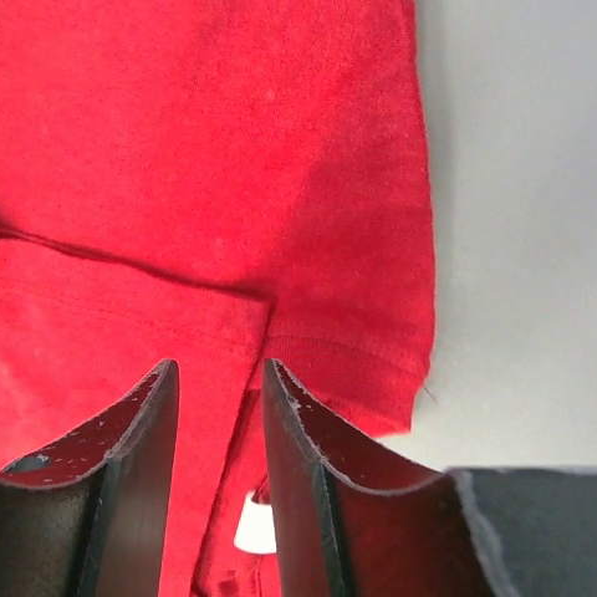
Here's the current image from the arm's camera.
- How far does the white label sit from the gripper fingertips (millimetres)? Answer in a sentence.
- The white label lies roughly 86 mm from the fingertips.
